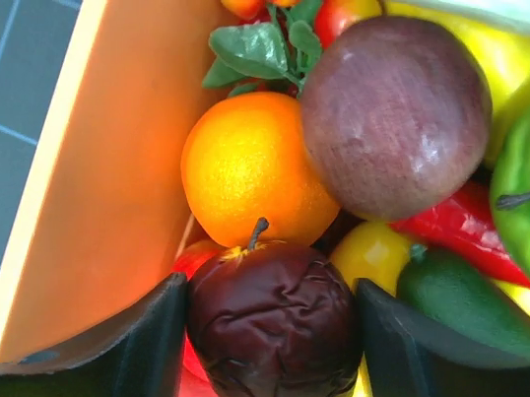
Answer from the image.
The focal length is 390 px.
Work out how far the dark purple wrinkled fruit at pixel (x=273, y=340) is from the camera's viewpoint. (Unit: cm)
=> 10.8 centimeters
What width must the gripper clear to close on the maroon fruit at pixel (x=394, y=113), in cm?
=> 5.3 centimeters
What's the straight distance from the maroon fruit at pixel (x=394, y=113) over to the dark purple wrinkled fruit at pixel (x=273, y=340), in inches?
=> 2.8 inches
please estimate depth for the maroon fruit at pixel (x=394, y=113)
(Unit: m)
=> 0.104 meters
